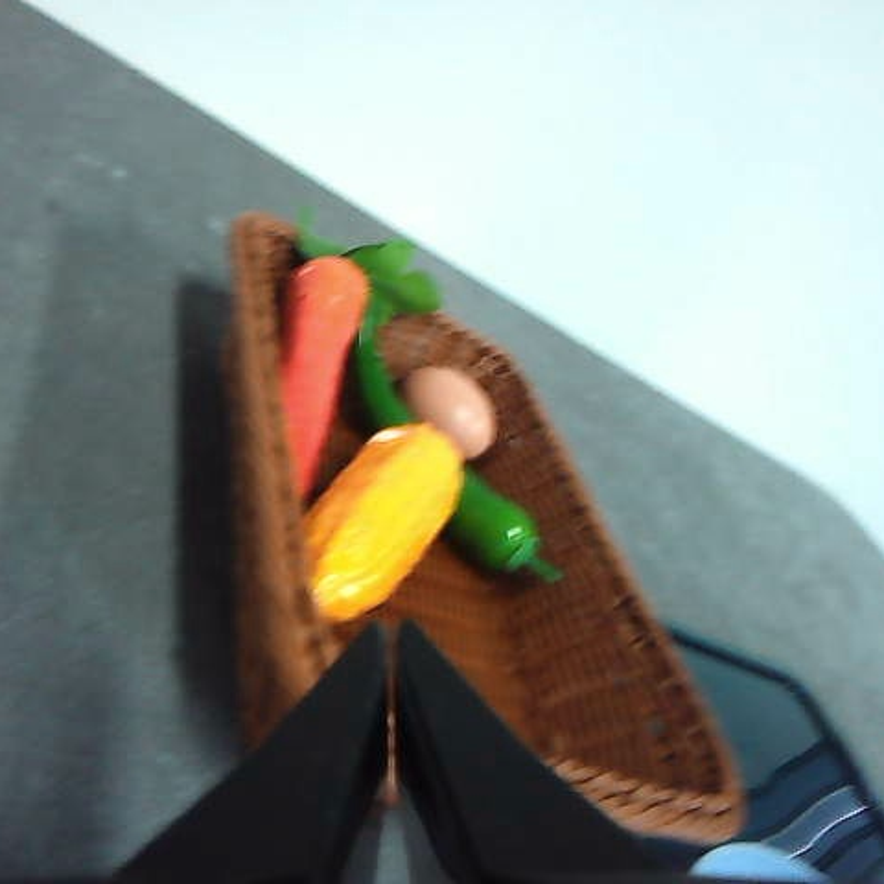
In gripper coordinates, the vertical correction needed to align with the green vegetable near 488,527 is 0.10 meters down.
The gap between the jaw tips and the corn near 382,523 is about 0.17 meters.
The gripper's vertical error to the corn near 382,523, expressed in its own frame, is 0.06 meters down.
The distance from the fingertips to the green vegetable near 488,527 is 0.26 meters.
